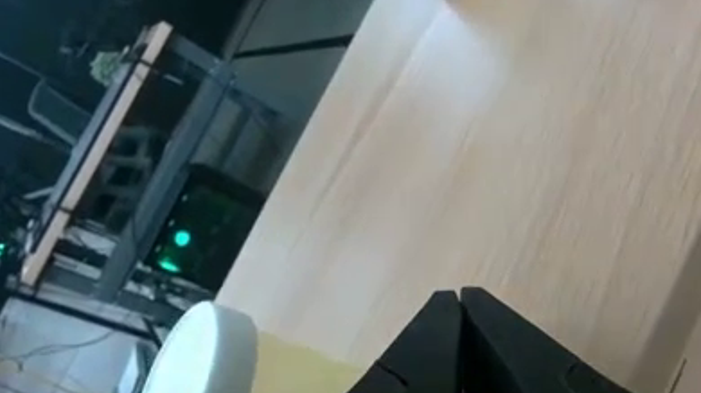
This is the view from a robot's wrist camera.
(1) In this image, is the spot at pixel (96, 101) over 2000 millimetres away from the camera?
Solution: Yes.
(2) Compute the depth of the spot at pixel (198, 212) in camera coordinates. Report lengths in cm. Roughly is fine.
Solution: Approximately 256 centimetres.
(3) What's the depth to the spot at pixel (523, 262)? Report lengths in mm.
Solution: The spot at pixel (523, 262) sits about 123 millimetres away.
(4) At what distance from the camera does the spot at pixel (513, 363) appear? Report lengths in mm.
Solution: 72 millimetres or so.
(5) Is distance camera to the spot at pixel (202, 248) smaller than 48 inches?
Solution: No.
